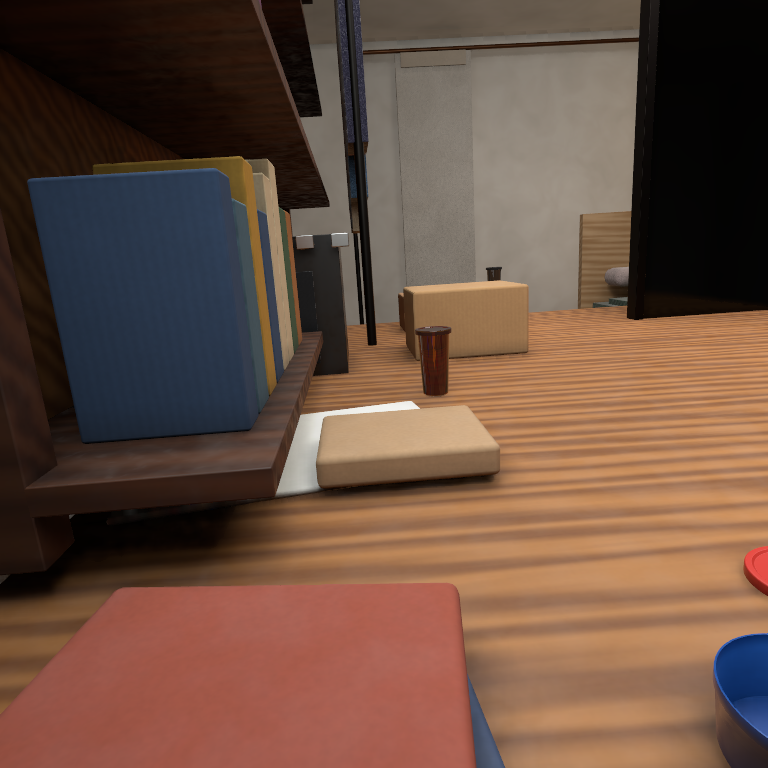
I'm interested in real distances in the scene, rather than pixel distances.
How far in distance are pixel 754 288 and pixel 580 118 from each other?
4129mm

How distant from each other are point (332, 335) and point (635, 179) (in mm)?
1232

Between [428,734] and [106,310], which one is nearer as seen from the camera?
[428,734]

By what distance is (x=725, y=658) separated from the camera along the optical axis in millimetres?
307

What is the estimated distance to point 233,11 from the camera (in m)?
0.551

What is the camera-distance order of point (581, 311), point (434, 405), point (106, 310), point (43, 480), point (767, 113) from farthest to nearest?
point (581, 311) → point (767, 113) → point (434, 405) → point (106, 310) → point (43, 480)

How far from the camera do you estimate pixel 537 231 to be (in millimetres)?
5466

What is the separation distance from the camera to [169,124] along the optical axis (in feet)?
3.159

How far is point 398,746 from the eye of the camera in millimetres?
243

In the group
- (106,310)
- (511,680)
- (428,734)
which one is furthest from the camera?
(106,310)

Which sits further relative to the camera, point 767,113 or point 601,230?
point 601,230

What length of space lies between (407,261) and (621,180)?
7.740 feet

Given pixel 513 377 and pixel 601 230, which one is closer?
pixel 513 377

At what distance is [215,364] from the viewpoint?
52.1cm

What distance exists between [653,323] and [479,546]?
1522 mm

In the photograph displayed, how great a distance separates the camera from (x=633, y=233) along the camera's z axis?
181.5cm

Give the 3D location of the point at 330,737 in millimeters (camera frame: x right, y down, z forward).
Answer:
(-25, 167, 250)

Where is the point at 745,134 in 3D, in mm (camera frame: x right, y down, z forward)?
(1189, -821, 1741)

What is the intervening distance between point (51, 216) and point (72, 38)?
10.23 inches

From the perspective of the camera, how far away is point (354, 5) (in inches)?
57.34

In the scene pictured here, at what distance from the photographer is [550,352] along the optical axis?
4.551ft

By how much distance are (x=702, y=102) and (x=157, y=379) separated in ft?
6.395

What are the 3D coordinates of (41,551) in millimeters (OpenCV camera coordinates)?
(-290, 142, 448)
